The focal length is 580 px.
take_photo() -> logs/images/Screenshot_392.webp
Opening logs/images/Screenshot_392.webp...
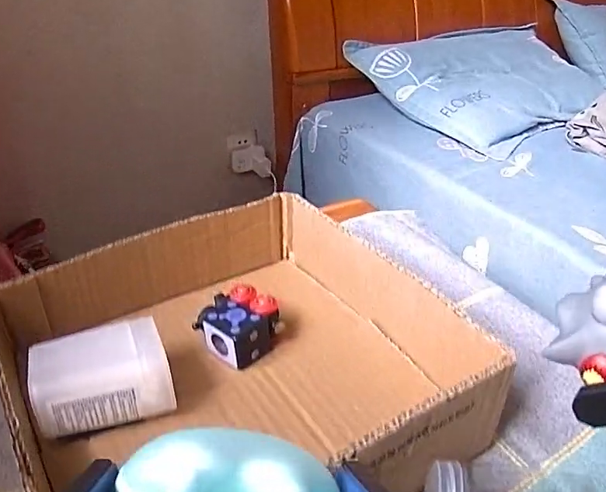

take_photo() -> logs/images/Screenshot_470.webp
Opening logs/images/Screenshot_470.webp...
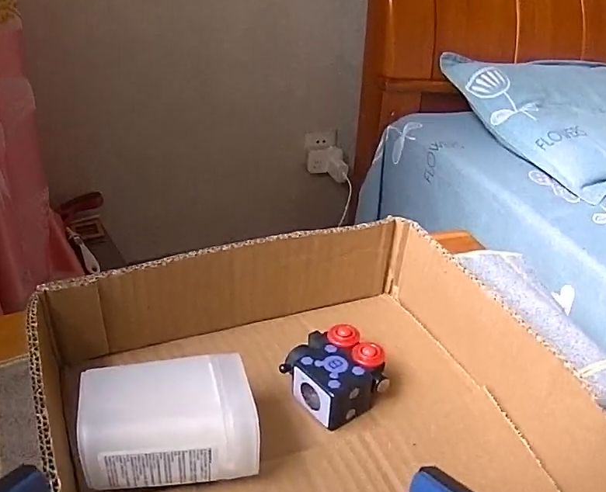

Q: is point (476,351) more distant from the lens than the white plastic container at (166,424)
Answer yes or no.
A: yes
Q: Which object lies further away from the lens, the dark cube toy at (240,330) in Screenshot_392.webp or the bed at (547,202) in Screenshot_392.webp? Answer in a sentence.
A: It's the bed.
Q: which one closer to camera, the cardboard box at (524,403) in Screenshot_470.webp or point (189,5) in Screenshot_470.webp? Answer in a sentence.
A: Pretty sure it's the cardboard box at (524,403) in Screenshot_470.webp.
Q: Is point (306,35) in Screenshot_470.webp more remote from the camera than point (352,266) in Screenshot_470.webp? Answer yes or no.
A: yes
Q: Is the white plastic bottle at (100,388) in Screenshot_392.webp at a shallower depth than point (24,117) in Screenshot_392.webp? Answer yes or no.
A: yes
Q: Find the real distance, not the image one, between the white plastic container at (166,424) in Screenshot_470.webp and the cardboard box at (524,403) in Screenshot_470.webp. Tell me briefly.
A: About 0.197 meters apart.
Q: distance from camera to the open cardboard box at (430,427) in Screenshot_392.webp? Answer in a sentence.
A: The depth is 0.269 meters.
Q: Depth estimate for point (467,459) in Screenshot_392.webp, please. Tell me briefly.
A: Roughly 0.316 meters.
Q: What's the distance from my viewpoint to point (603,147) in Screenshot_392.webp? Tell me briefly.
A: 1.083 meters from the camera.
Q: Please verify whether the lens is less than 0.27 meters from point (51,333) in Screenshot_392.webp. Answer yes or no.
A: no
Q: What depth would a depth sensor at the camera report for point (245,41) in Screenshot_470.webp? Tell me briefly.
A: 1.193 meters.
